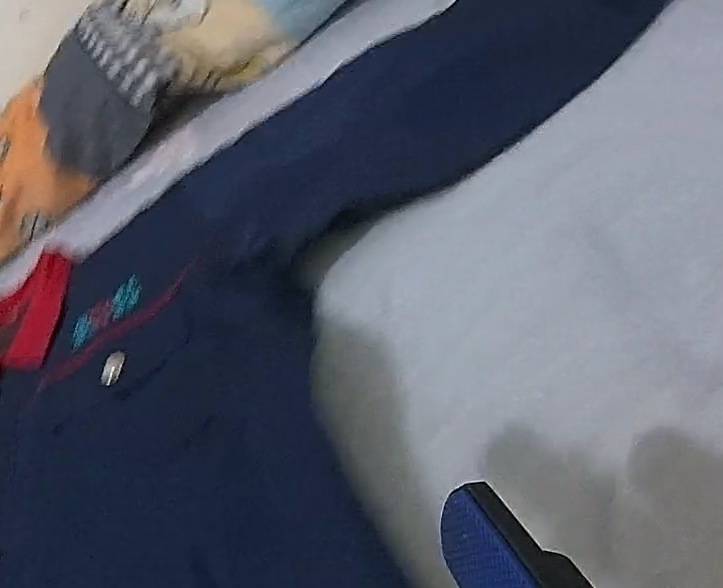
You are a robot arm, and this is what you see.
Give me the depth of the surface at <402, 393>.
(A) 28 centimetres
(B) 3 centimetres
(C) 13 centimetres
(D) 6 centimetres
(A)
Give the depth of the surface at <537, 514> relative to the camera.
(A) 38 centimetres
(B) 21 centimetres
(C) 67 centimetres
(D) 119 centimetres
(B)
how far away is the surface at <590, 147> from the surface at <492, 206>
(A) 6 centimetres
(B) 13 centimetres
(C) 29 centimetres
(A)
